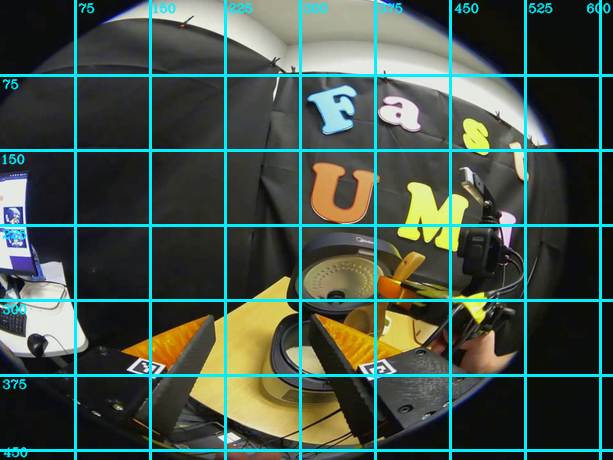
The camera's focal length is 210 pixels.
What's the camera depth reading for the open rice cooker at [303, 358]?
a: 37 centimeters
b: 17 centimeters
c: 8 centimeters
a: 37 centimeters
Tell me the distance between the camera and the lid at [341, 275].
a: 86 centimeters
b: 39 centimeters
b: 39 centimeters
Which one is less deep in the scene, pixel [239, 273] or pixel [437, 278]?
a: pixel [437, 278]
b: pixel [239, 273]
a: pixel [437, 278]
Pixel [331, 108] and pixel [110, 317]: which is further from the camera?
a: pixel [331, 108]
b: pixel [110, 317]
a: pixel [331, 108]
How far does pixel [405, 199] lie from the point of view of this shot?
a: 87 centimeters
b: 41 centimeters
a: 87 centimeters
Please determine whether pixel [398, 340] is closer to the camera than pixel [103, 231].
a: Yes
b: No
b: No
